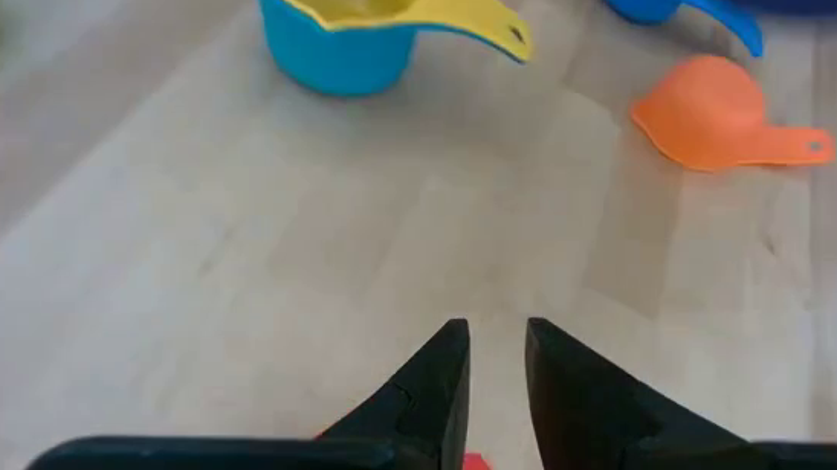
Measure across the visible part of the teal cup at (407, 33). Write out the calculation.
Physical span ≈ 13.7 cm
Edge pixels: (264, 33), (530, 33)
Apparent span = 530 - 264 = 266 px
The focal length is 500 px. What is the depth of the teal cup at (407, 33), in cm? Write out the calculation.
Depth = focal length × physical span / apparent span = 500 × 13.7 / 266 = 25.8 cm
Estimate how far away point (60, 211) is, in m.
0.205
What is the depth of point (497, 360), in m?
0.228
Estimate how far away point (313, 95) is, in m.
0.267
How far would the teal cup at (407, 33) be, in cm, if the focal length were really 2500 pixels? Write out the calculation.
Depth = focal length × physical span / apparent span = 2500 × 13.7 / 266 = 128.8 cm
